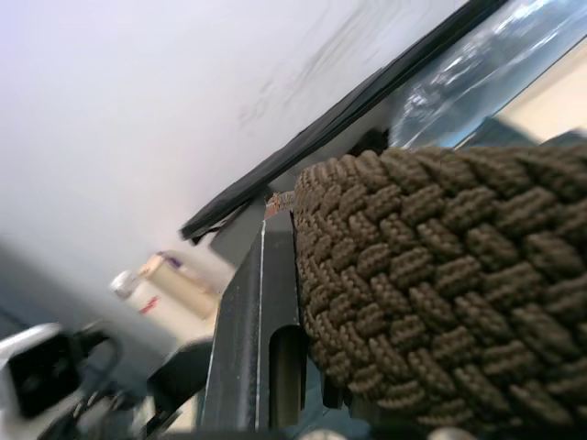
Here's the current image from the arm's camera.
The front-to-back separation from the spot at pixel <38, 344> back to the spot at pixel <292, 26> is 37.0 cm.
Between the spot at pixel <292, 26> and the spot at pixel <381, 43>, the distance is 15.2 cm.
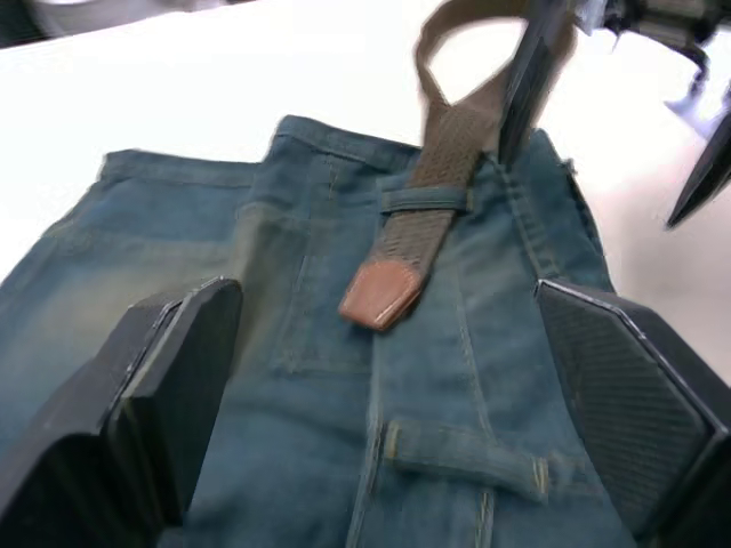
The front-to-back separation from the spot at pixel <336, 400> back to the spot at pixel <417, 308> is 3.3 cm.
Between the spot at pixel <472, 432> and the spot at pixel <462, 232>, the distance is 12.2 cm.
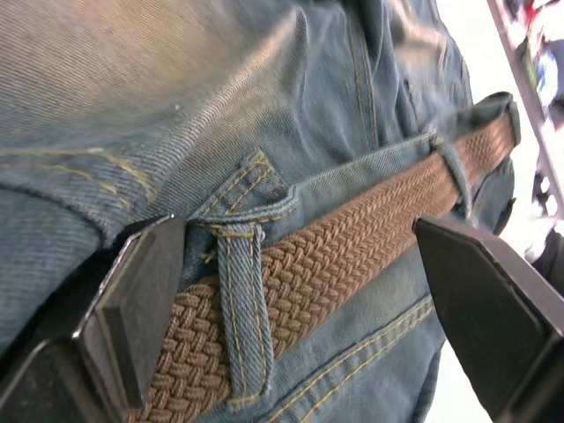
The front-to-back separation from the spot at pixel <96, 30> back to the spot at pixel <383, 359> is 4.9 cm.
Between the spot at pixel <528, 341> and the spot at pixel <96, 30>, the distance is 14.7 cm.
